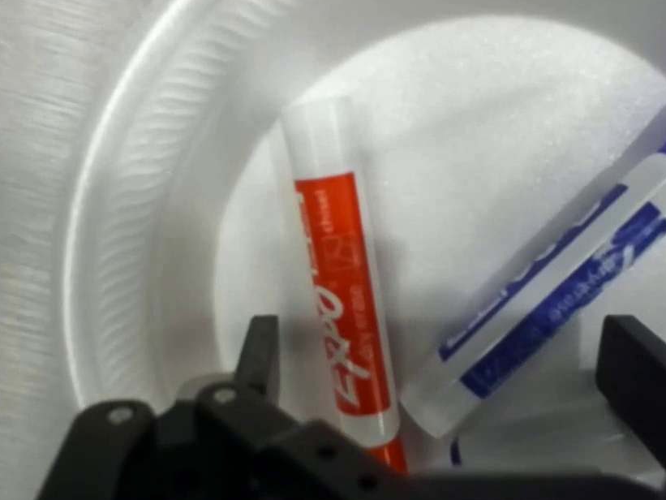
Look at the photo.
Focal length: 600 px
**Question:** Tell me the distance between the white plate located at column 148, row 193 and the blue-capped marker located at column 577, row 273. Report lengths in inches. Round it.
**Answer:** 4 inches

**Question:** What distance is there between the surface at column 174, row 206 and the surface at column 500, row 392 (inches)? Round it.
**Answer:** 4 inches

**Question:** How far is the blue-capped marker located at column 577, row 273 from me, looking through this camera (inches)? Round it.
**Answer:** 6 inches

